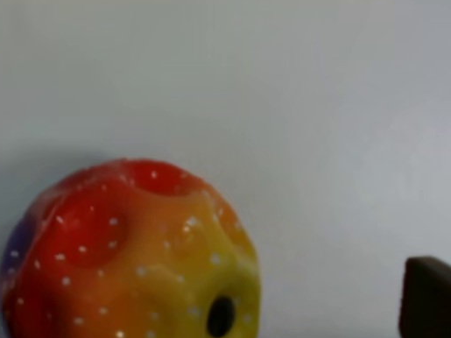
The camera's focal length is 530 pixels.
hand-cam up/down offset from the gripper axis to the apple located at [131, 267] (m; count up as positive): +0.019
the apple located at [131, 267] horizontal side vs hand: left
